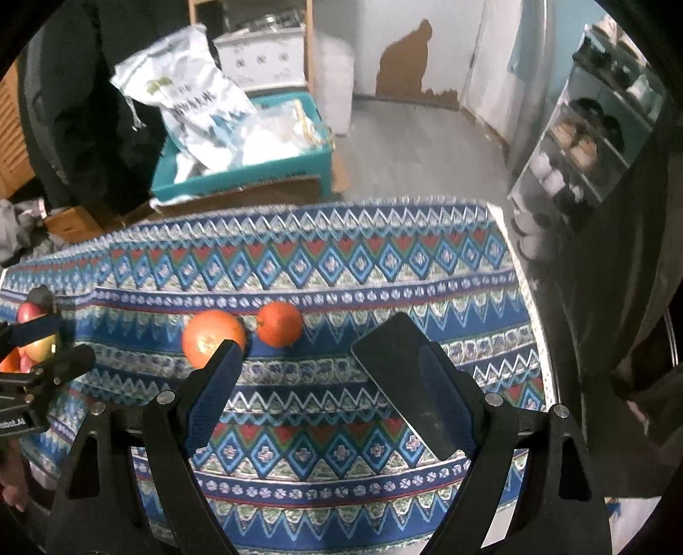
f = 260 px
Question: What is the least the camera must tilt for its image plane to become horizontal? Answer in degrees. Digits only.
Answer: 29

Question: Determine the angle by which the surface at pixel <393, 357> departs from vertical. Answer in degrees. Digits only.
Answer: 84

